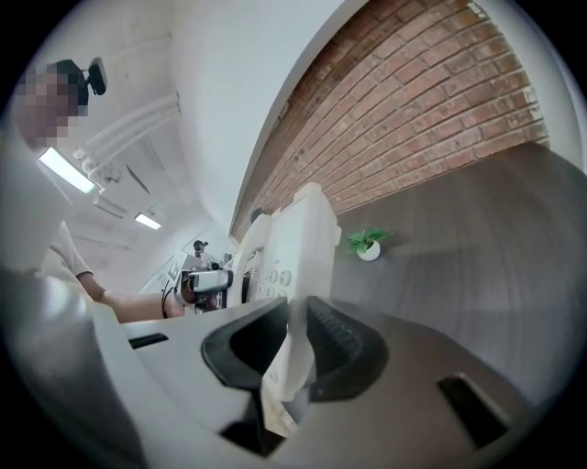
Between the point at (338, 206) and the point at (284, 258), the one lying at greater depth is the point at (338, 206).
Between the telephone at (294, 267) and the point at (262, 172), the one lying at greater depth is the point at (262, 172).
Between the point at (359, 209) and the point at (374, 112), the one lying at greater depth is the point at (359, 209).
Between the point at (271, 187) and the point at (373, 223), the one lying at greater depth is the point at (271, 187).
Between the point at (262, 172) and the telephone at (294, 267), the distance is 1.17m.
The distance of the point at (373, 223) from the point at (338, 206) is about 0.38m.
